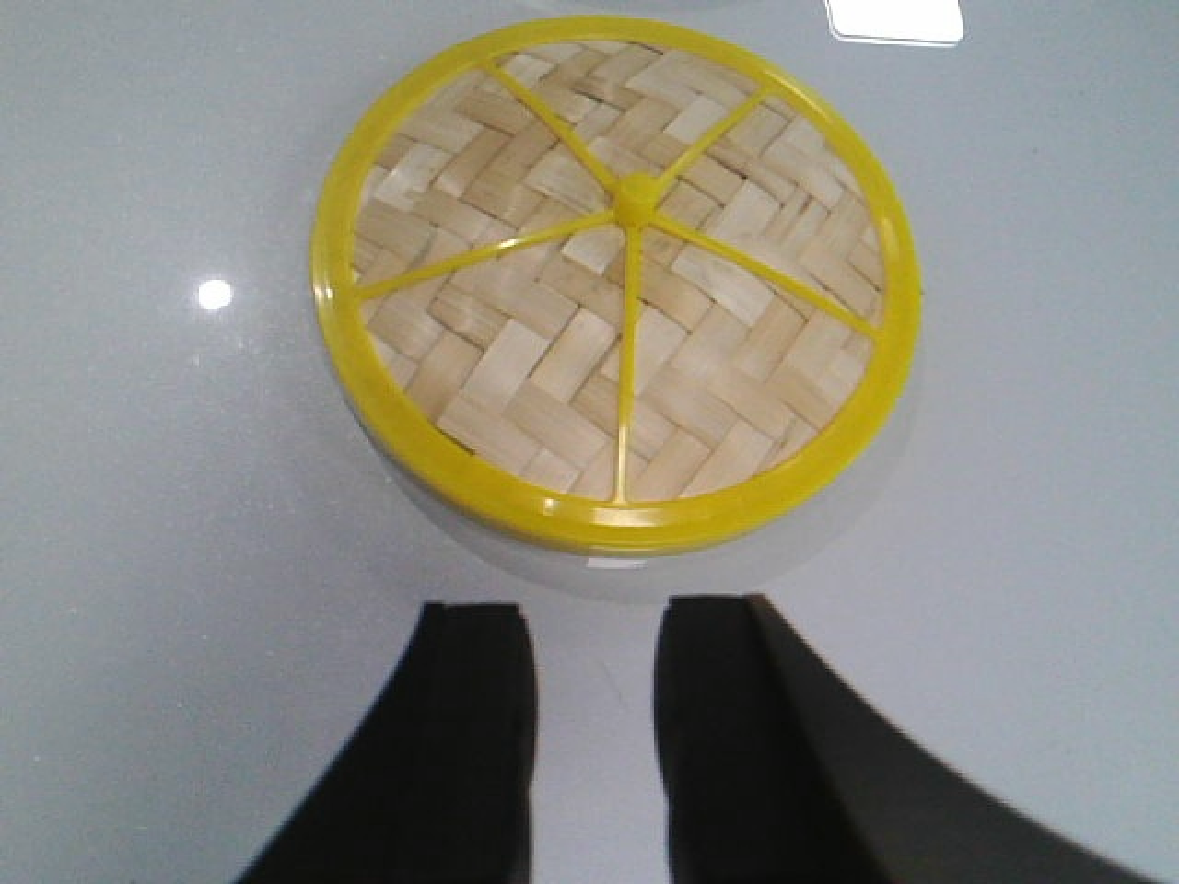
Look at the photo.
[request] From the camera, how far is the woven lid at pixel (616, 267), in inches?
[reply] 11.9 in.
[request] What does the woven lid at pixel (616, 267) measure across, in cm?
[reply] My estimate is 21.1 cm.
